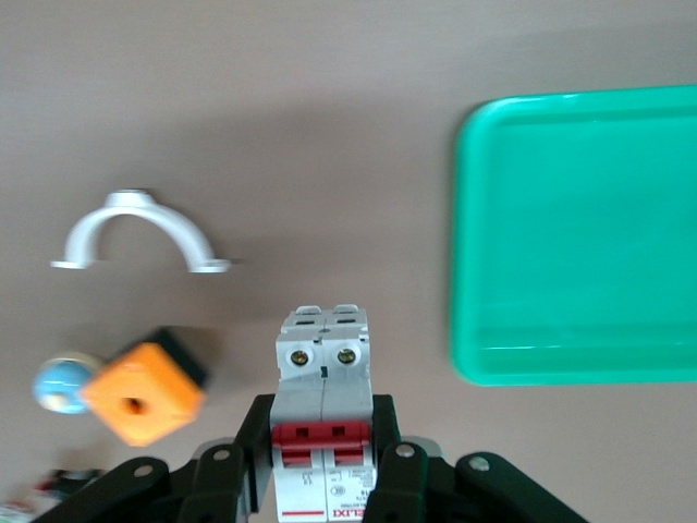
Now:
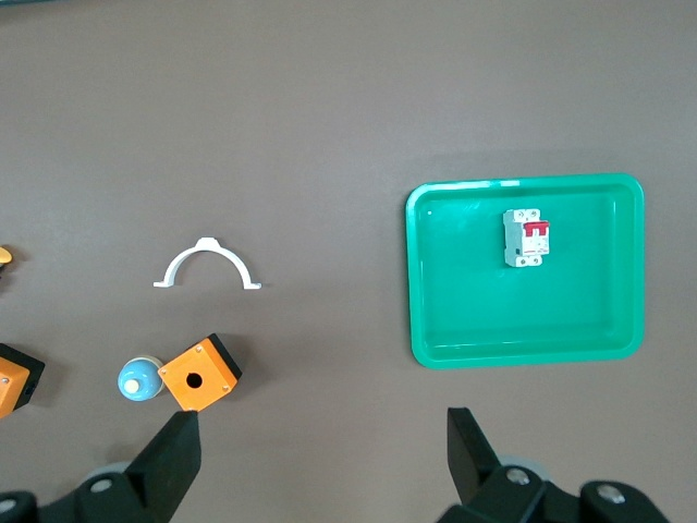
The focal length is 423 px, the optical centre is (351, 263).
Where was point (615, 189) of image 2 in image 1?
out of view
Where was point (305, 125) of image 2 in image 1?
out of view
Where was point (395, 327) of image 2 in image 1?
[432, 320]
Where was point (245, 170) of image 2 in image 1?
[178, 67]
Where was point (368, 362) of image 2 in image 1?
[389, 364]
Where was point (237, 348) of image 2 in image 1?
[200, 343]
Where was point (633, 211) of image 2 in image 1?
out of view
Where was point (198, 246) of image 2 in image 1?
[114, 208]
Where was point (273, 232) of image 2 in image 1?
[238, 178]
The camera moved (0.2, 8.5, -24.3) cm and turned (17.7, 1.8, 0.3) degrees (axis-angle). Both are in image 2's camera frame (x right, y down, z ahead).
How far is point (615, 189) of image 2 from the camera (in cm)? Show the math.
Same point in image 1: out of view, so can't triangulate
Depth ≈ 58.7 cm
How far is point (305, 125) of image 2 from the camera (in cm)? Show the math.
Same point in image 1: out of view, so can't triangulate
Depth ≈ 59.8 cm
